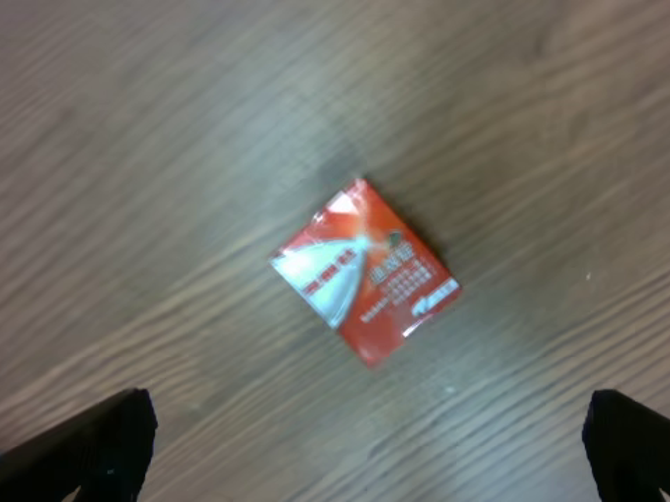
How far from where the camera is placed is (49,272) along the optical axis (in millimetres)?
292

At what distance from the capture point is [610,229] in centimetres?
27.1

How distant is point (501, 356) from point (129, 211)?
0.827ft

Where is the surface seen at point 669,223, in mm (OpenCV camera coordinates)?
(209, -17, 269)

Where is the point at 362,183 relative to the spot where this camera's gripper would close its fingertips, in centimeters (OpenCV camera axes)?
(0.9, -7.1, 15.0)

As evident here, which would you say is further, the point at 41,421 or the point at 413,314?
the point at 41,421

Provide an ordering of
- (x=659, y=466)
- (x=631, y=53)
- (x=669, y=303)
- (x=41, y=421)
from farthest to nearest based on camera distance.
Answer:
(x=41, y=421)
(x=669, y=303)
(x=631, y=53)
(x=659, y=466)

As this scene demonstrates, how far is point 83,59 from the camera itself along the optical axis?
0.26 m

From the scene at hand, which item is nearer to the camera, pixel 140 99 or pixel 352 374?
pixel 140 99

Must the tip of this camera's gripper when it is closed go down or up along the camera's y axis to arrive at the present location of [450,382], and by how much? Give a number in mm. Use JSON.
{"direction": "down", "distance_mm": 53}

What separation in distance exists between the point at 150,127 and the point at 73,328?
0.454ft

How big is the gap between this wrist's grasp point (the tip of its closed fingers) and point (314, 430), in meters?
0.23

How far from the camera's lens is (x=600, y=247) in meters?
0.27

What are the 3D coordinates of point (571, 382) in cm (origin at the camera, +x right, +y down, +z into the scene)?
(15.9, 8.9, 29.3)

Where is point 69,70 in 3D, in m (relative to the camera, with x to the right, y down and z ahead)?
(-0.151, -0.103, 0.266)

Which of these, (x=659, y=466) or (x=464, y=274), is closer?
(x=659, y=466)

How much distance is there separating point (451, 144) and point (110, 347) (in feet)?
0.82

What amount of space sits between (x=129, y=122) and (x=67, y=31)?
58mm

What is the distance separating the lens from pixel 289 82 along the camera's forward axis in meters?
0.26

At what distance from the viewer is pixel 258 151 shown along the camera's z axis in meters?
0.27

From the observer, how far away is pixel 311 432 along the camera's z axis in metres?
0.31

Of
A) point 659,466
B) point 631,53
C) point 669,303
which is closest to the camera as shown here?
point 659,466

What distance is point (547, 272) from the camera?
27.8 centimetres

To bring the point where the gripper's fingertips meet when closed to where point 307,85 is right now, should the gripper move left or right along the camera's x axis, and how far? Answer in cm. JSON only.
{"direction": "left", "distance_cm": 2.1}

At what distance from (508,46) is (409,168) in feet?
0.29

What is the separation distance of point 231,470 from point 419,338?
0.524 feet

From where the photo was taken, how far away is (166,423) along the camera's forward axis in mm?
310
